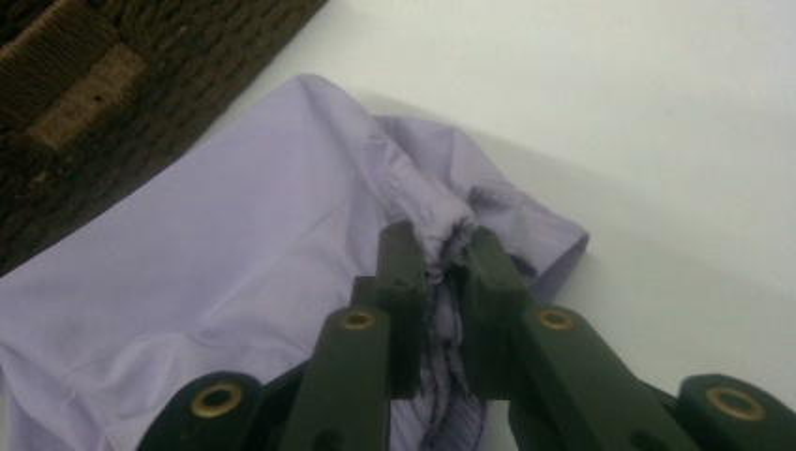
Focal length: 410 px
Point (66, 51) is 94 millimeters above the table.
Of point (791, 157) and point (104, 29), point (104, 29) is higher.
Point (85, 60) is 85 millimeters above the table.
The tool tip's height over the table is 78 millimeters.
